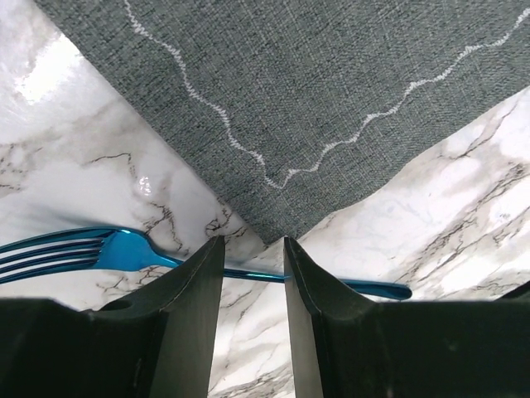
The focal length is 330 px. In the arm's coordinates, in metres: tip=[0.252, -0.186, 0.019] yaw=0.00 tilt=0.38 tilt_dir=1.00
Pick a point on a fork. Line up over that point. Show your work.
Fork: pixel (94, 248)
Where the gripper would land: (251, 236)
Gap right in the picture ≈ -0.067 m
Gap up in the picture ≈ 0.008 m (measured in the arm's xy plane; from this camera angle, the point appears below the landing spot)
Picture right, in the arm's axes = (cos(yaw), sin(yaw)) = (cos(0.00), sin(0.00)) = (1.000, 0.000)
Picture up, in the arm's axes = (-sin(yaw), cos(yaw)) = (0.000, 1.000)
Move = gap right × picture right + gap up × picture up = -0.067 × (1.000, 0.000) + 0.008 × (0.000, 1.000) = (-0.067, 0.008) m
Goal = tip + move = (0.252, -0.186) + (-0.067, 0.008) = (0.185, -0.178) m
Distance to move = √((-0.067)² + 0.008²) = 0.067 m
Already lined up (within 0.02 m)? 0.067 ≥ 0.02, so no
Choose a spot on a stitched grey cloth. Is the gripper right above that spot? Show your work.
Stitched grey cloth: pixel (266, 90)
Where the gripper would land: (251, 236)
Gap right in the picture ≈ 0.007 m
Gap up in the picture ≈ 0.067 m
Picture right, in the arm's axes = (cos(yaw), sin(yaw)) = (cos(0.00), sin(0.00)) = (1.000, 0.000)
Picture up, in the arm's axes = (-sin(yaw), cos(yaw)) = (0.000, 1.000)
Move = gap right × picture right + gap up × picture up = 0.007 × (1.000, 0.000) + 0.067 × (0.000, 1.000) = (0.007, 0.067) m
Goal = tip + move = (0.252, -0.186) + (0.007, 0.067) = (0.259, -0.119) m
Distance to move = √(0.007² + 0.067²) = 0.067 m
Lined up (within 0.02 m)? 0.067 ≥ 0.02, so no
